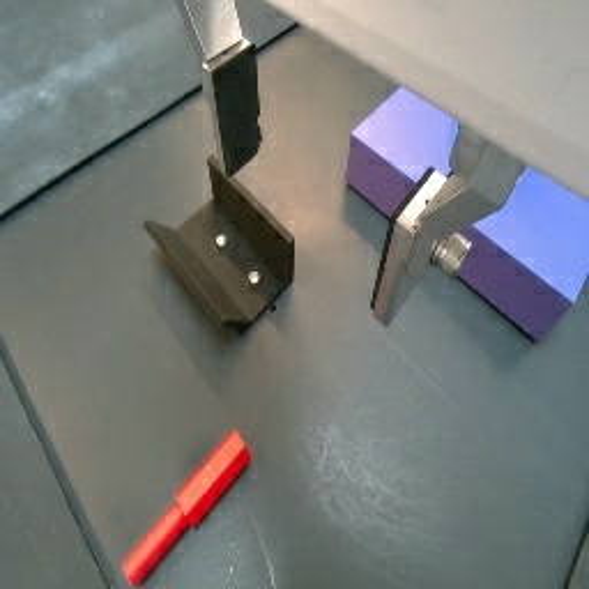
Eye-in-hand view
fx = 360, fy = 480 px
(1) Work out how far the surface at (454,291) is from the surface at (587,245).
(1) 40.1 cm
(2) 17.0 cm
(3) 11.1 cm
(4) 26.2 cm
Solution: 3
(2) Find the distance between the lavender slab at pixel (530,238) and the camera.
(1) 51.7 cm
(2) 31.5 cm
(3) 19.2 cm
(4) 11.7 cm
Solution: 2
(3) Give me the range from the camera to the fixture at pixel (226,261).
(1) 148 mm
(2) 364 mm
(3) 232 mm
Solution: 2
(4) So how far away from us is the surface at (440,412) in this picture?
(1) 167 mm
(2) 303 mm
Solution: 2
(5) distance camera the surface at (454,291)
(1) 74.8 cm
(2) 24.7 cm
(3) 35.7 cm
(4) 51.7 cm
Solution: 3
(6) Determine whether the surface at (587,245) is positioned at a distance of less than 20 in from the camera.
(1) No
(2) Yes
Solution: 2
